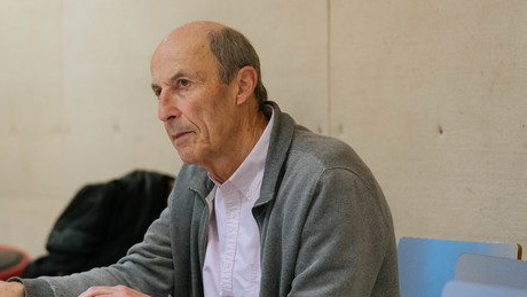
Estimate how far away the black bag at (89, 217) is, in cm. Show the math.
Endpoints: (23, 276), (173, 177)
True size ≈ 45.6 cm
Size in the image = √((173 − 23)² + (276 − 177)²) = 180 px
Focal length ≈ 1550 px
Depth = focal length × true size / size in the image = 1550 × 45.6 / 180 = 392.7 cm
